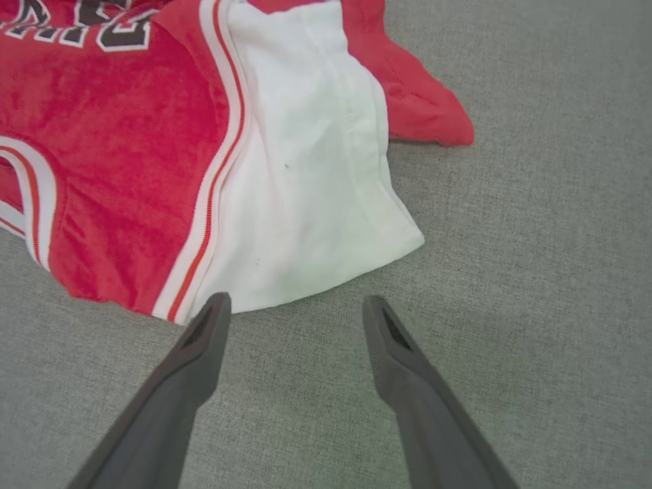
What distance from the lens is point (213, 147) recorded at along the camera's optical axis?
17.8cm

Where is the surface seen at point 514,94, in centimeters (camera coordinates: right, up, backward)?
(11.1, 8.8, -21.4)

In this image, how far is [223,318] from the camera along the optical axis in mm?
95

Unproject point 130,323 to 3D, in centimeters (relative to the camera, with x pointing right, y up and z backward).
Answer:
(-10.4, -4.2, -16.7)

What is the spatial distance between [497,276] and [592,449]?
0.307 feet

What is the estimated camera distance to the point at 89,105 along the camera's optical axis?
0.592 ft

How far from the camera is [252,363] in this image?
0.164 meters

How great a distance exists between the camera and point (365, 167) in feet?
0.554

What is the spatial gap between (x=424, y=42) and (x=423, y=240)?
0.133 m

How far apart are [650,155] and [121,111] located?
0.994 ft

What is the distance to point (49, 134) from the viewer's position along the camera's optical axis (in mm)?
180

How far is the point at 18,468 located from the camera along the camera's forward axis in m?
0.149

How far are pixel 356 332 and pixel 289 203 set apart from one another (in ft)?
0.239

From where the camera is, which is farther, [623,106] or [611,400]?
[623,106]

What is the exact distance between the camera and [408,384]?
77mm

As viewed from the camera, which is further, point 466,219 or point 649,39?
point 649,39

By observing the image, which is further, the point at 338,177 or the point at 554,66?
the point at 554,66

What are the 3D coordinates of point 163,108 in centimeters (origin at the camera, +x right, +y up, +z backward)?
(-8.8, 7.4, -18.0)

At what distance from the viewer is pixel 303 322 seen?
170mm

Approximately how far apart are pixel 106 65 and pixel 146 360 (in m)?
0.160

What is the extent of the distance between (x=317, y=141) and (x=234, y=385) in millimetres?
125
